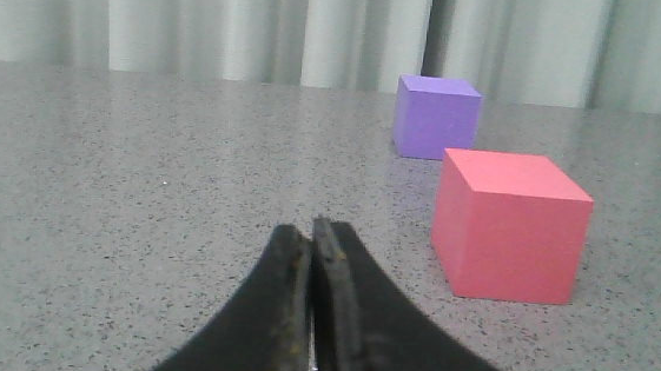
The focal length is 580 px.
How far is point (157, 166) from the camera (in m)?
0.429
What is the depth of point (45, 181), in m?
0.388
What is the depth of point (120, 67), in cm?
70.2
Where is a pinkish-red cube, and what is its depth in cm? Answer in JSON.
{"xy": [511, 214], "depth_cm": 28.6}
